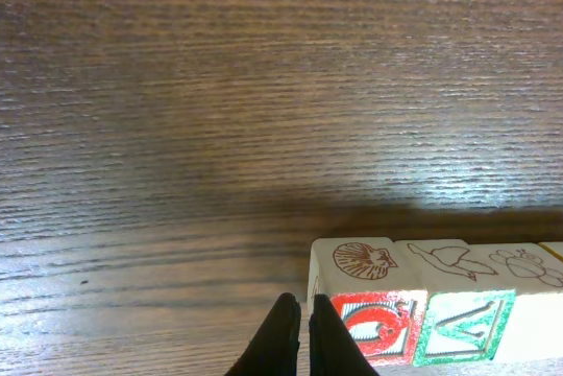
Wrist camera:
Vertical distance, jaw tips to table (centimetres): 3.0
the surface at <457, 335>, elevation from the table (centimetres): 3.1
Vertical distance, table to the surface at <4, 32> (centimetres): 0.0
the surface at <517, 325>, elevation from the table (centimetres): 3.1
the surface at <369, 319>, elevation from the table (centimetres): 3.1
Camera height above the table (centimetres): 10.5
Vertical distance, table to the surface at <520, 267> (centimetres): 2.0
